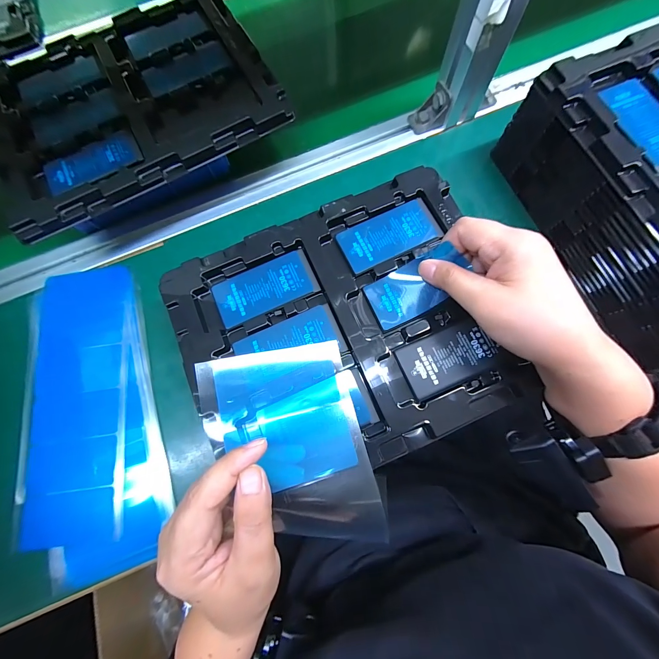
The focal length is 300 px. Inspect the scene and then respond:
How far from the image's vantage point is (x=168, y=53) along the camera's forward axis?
309 mm

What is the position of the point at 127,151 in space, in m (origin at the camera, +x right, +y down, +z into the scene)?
(-0.192, -0.170, 0.283)

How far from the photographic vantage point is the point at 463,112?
346 millimetres

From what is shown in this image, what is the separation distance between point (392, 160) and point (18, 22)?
1.949 ft

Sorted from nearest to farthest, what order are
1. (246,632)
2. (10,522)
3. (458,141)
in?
1. (246,632)
2. (10,522)
3. (458,141)

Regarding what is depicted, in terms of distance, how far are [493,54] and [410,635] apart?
46.2cm

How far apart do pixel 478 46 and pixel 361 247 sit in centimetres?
21.6

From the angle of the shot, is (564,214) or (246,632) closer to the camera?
(246,632)

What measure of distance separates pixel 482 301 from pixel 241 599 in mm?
224

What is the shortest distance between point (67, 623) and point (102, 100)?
0.865 meters

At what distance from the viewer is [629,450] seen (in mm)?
194

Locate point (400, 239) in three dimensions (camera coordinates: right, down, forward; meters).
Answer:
(0.063, -0.080, 0.265)

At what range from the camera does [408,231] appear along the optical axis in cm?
26.7

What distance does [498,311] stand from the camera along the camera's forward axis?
0.608 feet

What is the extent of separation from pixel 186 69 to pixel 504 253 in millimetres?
361

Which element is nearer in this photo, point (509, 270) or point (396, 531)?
point (509, 270)

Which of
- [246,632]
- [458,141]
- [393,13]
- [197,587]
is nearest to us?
[197,587]

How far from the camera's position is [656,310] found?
9.65 inches

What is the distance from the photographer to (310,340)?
246mm

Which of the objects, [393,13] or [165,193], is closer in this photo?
[165,193]

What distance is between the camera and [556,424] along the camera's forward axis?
22.0 cm

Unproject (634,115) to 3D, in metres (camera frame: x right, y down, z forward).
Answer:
(0.251, -0.176, 0.244)

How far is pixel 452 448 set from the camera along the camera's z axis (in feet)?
1.122
